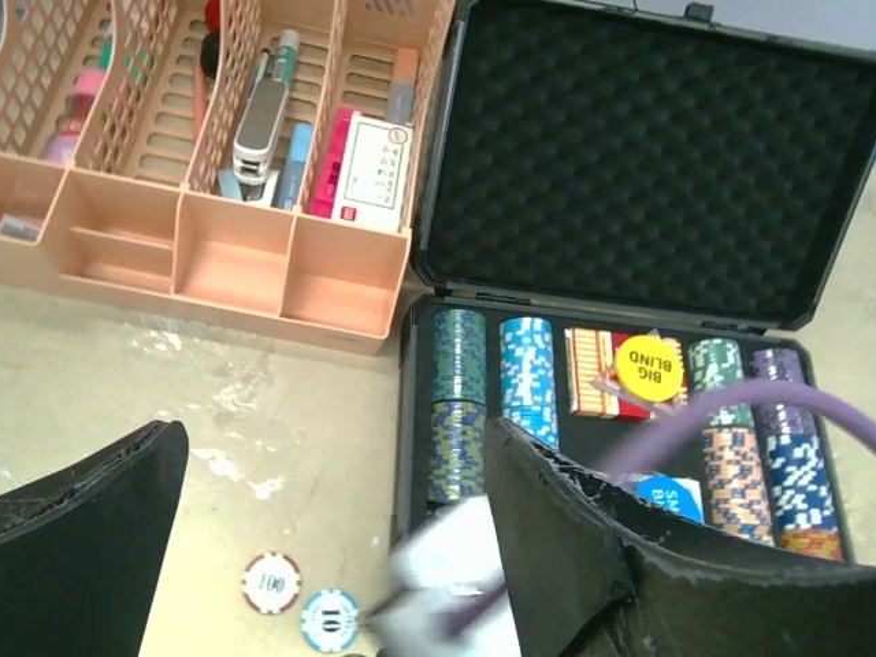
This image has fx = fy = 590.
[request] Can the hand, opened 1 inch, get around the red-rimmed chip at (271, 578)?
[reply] No.
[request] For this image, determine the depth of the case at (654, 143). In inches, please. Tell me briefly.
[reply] It's about 17.4 inches away.
